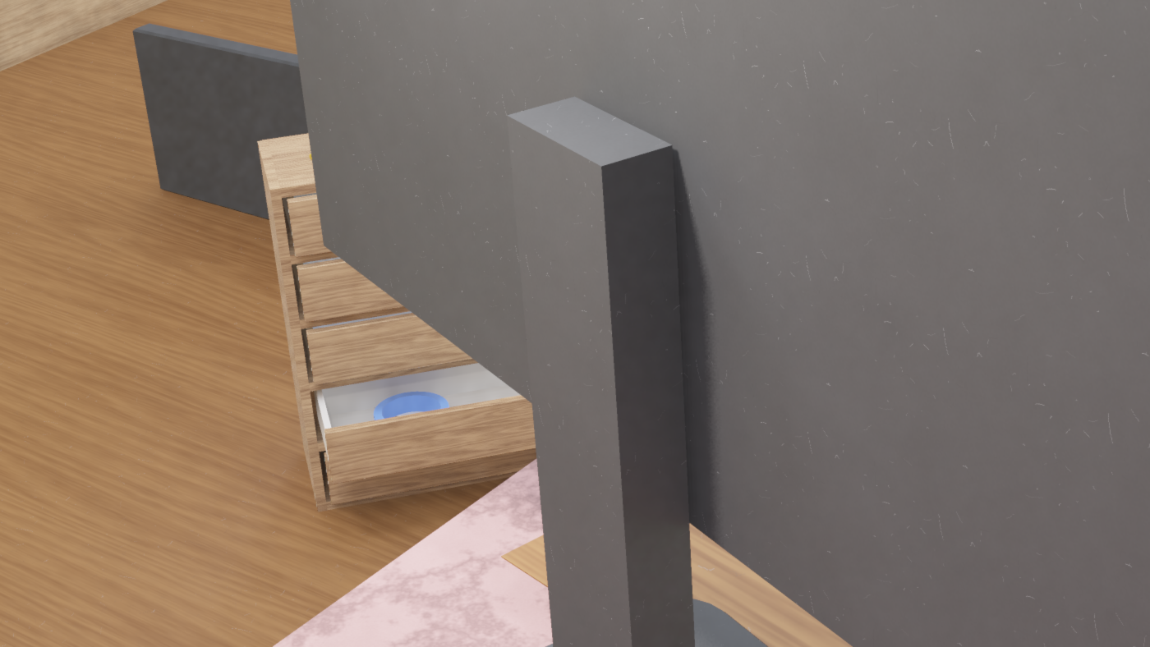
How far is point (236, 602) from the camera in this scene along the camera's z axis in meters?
2.31

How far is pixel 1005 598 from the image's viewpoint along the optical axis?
19.40 inches

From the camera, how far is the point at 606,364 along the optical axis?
1.931 ft

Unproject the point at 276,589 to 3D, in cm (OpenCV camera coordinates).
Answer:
(-36.3, 32.4, 232.4)

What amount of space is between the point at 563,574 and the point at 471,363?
177.9cm

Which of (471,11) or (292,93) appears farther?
(292,93)

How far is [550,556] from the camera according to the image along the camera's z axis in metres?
0.67

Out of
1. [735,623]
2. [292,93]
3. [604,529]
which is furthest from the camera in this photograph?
[292,93]

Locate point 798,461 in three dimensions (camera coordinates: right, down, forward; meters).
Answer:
(0.066, 0.041, 0.560)

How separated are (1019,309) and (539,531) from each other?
470mm

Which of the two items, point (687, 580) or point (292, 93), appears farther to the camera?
point (292, 93)

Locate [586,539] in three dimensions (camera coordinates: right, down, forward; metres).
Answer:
(0.004, 0.072, 0.638)

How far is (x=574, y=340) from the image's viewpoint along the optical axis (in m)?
0.60

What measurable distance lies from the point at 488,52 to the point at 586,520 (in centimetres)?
16.3

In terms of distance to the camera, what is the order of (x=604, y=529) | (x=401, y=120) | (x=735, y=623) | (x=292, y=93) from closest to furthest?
(x=604, y=529)
(x=401, y=120)
(x=735, y=623)
(x=292, y=93)

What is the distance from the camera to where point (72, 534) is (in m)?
2.47

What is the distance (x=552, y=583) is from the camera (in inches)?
26.51

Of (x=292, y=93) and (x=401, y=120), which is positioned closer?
(x=401, y=120)

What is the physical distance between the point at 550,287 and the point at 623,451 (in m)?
0.06

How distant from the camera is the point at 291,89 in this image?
10.384 feet

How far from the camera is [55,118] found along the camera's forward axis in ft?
12.75

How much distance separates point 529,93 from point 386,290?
18.5 cm

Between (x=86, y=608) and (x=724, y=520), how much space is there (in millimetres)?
1844
